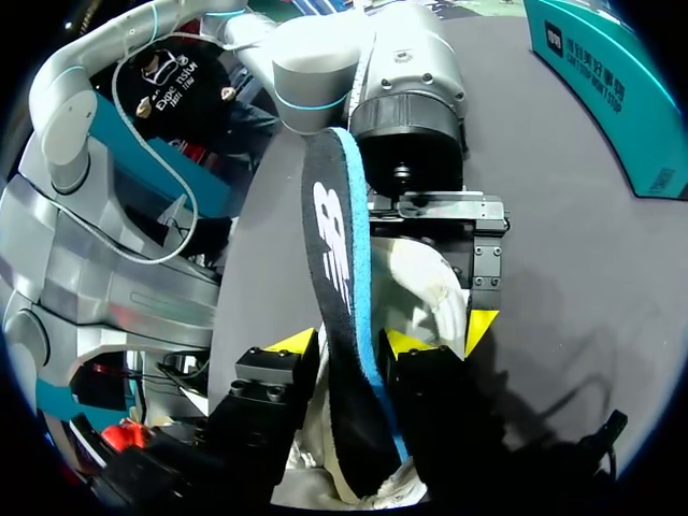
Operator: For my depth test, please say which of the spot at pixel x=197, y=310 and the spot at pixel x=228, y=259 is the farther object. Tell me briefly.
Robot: The spot at pixel x=197, y=310 is further.
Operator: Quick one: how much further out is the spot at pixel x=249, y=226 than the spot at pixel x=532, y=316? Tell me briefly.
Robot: 9.3 inches behind.
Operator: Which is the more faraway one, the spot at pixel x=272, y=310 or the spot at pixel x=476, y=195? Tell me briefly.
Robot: The spot at pixel x=272, y=310, by depth.
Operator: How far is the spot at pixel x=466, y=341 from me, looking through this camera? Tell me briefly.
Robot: Roughly 5.1 inches.
